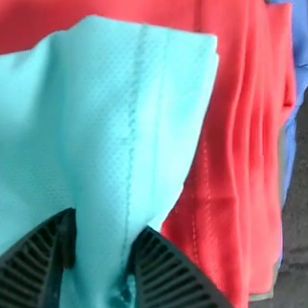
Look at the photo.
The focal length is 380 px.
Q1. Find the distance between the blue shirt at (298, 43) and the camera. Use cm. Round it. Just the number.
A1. 23

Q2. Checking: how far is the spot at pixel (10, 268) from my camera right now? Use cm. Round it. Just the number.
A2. 9

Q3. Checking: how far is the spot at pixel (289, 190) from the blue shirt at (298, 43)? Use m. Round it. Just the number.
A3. 0.08

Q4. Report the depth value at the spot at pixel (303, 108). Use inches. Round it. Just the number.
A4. 9

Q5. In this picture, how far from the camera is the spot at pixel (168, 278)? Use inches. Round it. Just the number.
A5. 4

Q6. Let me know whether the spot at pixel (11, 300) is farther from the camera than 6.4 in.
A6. no

